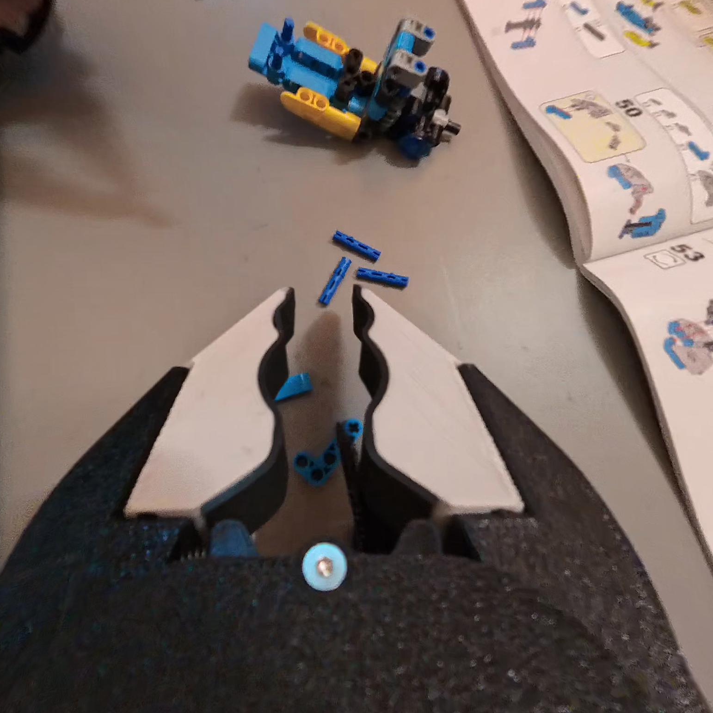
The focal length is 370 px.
Of the two, pixel 537,55 and pixel 353,61, which one is farther back?
Answer:
pixel 537,55
Has pixel 176,156 got more than 7.4 cm of space between it and the camera? (Y/N)
Answer:
Y
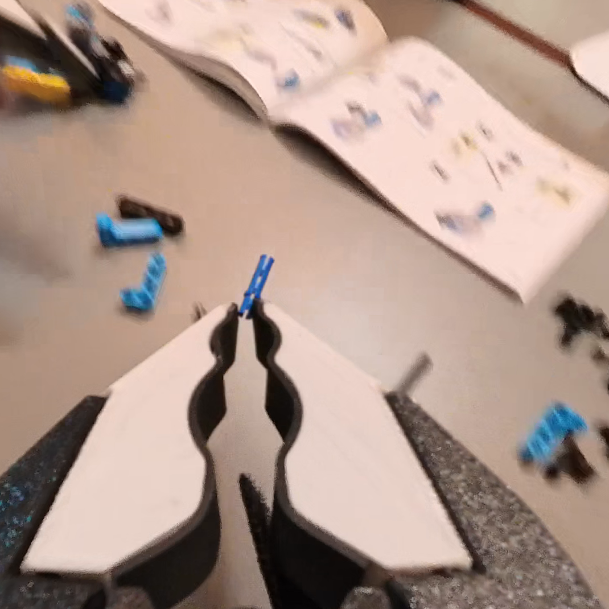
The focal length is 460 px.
Of the two, pixel 506,212 and pixel 580,75, which one is farther back?
Answer:
pixel 580,75
Has pixel 566,307 got more than 51 cm of space between it and the camera? (Y/N)
Answer:
N
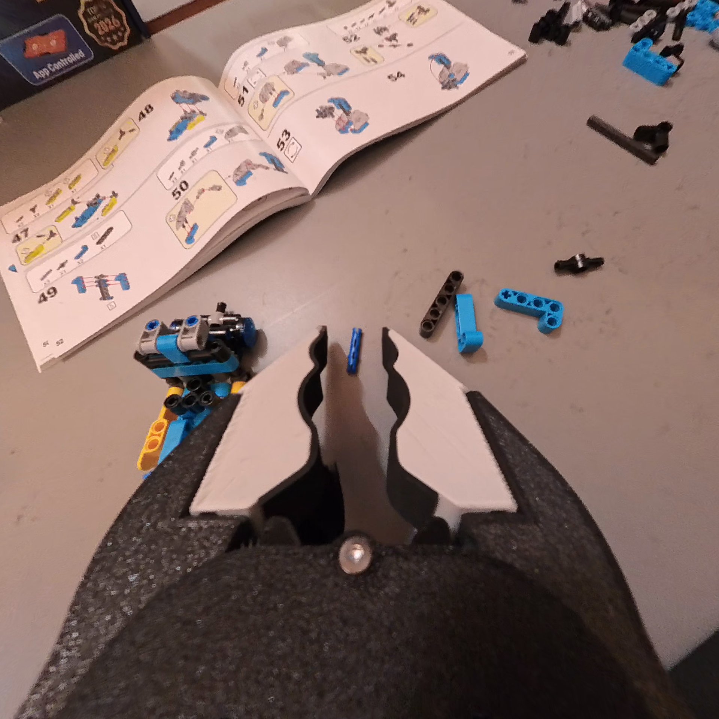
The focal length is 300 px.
Of the two, pixel 696,396 and pixel 509,12, which one is farther back?
Answer:
pixel 509,12
Has pixel 63,114 got more than 10 cm of space between it and the camera? (Y/N)
Answer:
Y
